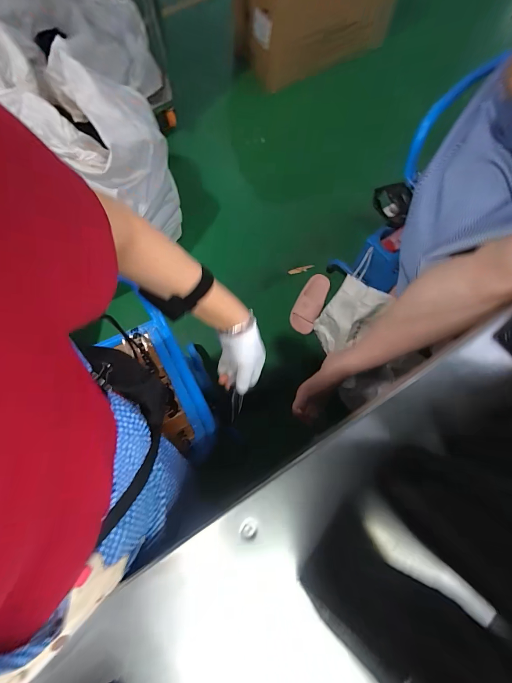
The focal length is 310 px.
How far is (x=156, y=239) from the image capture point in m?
0.317

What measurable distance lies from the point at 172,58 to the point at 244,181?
0.644m

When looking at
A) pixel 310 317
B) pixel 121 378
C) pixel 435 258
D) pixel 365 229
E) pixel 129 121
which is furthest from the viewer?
pixel 365 229

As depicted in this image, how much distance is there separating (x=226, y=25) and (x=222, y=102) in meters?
0.293

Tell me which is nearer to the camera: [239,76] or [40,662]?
[40,662]

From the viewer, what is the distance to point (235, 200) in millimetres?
1428

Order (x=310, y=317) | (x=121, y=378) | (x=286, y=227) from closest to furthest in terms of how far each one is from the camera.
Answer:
1. (x=121, y=378)
2. (x=310, y=317)
3. (x=286, y=227)

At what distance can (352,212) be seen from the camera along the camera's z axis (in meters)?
1.304

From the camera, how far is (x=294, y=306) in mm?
1078

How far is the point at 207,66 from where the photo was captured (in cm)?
137.3

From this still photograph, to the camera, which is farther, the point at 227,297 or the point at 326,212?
the point at 326,212

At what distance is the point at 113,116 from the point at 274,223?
83.0 cm

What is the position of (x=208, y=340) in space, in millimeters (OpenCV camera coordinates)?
(-167, -4, 1078)

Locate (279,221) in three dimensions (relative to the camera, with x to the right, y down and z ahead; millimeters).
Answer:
(108, -563, 1435)

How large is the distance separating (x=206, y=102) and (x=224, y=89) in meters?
0.100

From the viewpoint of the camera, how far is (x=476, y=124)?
20.93 inches

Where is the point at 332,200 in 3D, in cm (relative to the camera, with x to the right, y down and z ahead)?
(33.1, -61.4, 132.6)

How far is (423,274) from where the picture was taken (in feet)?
1.753

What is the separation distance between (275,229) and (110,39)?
86.9 cm

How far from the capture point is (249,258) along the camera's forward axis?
1514 mm

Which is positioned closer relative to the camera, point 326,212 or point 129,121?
point 129,121

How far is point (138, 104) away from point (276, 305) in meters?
0.748

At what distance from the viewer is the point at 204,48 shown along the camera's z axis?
137.2 cm
